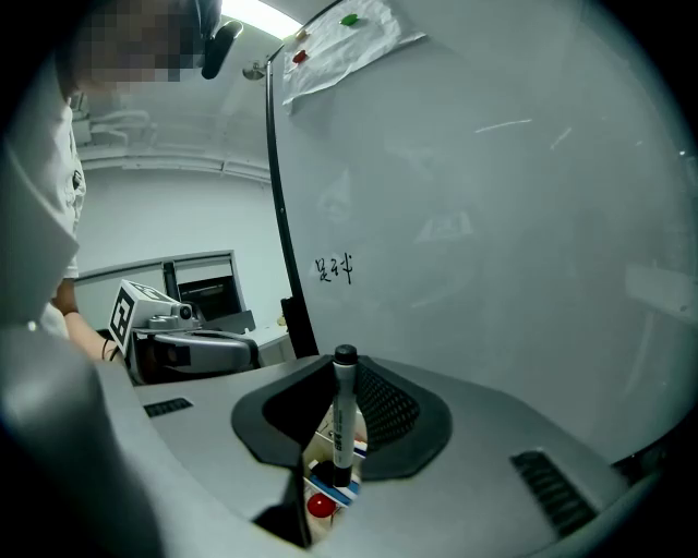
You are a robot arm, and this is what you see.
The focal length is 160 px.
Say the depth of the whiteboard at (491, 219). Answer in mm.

86

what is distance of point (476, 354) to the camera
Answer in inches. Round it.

4

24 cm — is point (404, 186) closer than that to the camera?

yes

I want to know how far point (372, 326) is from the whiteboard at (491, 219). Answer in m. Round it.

0.13

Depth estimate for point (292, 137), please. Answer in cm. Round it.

17

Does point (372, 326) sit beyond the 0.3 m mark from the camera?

no

